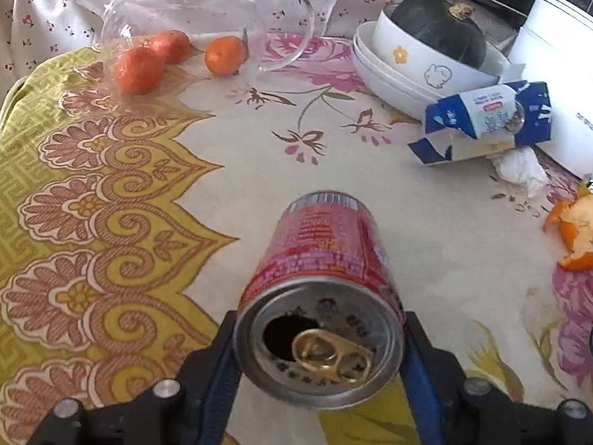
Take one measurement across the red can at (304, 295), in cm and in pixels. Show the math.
Actual size ≈ 4.5 cm
Edge pixels: (247, 285), (403, 314)
Apparent size = √((403 − 247)² + (314 − 285)²) = 159 px
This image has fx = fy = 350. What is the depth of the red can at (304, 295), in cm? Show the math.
Distance = focal length × actual size ÷ apparent size = 350 × 4.5 ÷ 159 = 9.9 cm
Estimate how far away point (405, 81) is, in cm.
27.4
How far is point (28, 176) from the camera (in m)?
0.172
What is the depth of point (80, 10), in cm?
26.4
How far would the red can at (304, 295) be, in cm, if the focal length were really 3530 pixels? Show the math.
Distance = focal length × actual size ÷ apparent size = 3530 × 4.5 ÷ 159 = 99.9 cm
